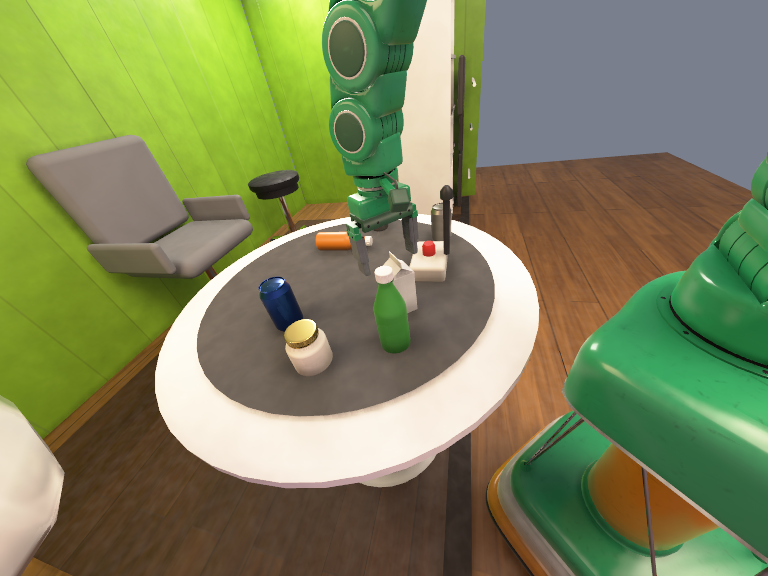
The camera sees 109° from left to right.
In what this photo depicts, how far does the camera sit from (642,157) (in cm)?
323.4

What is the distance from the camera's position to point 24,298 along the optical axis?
4.271 feet

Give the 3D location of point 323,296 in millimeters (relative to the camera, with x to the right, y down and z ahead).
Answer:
(-156, 22, 709)

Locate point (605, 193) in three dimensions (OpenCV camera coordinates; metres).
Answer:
(2.116, -0.903, 2.632)

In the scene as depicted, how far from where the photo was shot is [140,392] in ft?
4.956

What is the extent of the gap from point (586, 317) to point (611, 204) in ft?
5.260

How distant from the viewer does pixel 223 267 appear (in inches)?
93.94

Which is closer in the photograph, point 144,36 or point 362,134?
point 362,134

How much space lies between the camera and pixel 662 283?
0.425 m

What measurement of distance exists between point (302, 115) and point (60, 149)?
208.0cm

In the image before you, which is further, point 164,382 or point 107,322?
point 107,322

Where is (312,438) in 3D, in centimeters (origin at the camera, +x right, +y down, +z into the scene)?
(-11.2, 23.6, 43.1)

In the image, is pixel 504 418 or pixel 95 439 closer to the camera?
pixel 504 418

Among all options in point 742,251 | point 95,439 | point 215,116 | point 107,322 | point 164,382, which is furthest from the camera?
point 215,116

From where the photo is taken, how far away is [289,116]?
2993 mm

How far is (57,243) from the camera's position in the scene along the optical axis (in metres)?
1.402

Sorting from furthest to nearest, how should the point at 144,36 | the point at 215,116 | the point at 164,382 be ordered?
the point at 215,116, the point at 144,36, the point at 164,382

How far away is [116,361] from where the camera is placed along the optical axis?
1.661 metres

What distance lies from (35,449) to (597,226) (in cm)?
283.6

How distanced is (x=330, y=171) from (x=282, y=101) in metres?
0.817

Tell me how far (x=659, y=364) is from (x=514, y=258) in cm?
44.3

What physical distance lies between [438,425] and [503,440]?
851mm

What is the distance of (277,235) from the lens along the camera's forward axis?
2952mm
